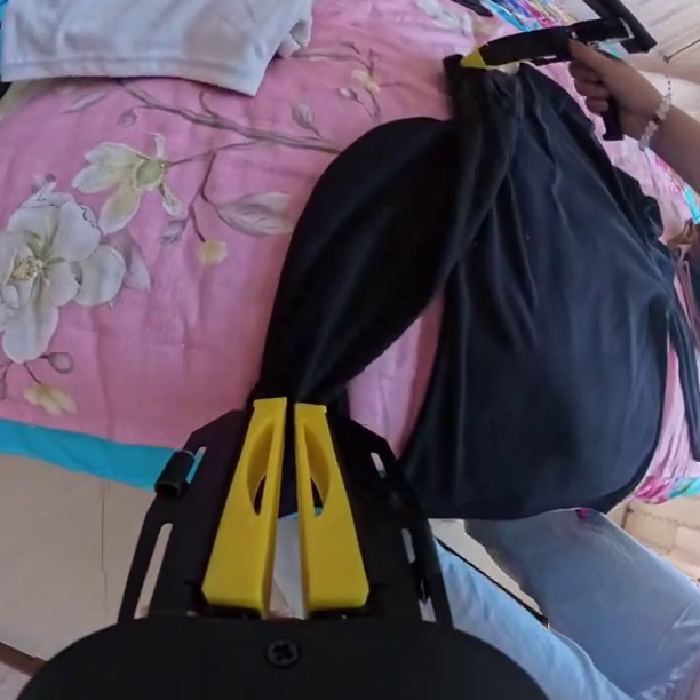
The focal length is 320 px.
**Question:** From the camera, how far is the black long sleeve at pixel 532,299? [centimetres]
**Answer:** 28.8 cm

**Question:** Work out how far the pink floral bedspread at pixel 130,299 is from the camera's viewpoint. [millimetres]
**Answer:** 178 mm

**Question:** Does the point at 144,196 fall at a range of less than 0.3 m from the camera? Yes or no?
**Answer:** yes

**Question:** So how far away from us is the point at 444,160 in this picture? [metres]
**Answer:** 0.243 m

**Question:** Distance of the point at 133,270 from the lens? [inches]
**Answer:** 7.0 in

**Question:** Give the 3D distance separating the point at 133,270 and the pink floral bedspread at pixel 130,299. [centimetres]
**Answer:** 1.9 cm

